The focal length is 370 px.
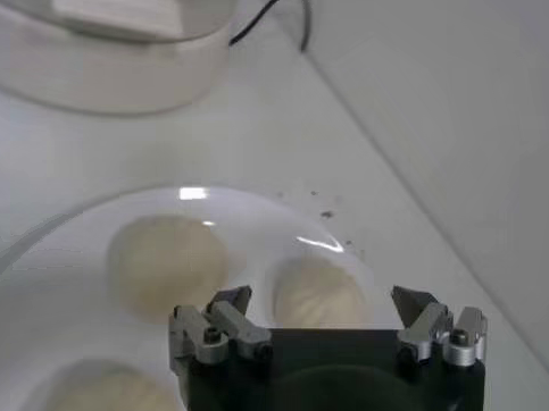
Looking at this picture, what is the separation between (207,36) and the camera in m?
0.328

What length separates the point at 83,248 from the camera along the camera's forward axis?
0.911 ft

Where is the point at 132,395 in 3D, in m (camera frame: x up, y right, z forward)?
(-0.126, -0.093, 0.253)

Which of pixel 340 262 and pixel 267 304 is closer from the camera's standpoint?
pixel 267 304

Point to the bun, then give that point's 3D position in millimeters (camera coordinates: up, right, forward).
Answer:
[318,294], at (-80, 41, 333)

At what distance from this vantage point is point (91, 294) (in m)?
0.272

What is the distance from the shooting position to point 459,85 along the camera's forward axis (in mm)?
411

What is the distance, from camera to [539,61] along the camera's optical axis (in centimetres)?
33.4

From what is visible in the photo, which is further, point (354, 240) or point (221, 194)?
point (354, 240)

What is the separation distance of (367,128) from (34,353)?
0.406m

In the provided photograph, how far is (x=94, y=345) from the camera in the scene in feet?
0.853

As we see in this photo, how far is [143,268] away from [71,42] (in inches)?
7.27

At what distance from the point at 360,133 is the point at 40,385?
396 mm

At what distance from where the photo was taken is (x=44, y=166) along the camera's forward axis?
0.318 m

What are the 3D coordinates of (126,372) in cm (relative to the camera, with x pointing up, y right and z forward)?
(-11.3, -9.9, 25.8)

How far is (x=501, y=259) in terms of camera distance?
1.326 ft

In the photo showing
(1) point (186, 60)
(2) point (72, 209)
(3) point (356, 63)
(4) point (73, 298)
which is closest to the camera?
(4) point (73, 298)

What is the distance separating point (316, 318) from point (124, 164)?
0.217 metres
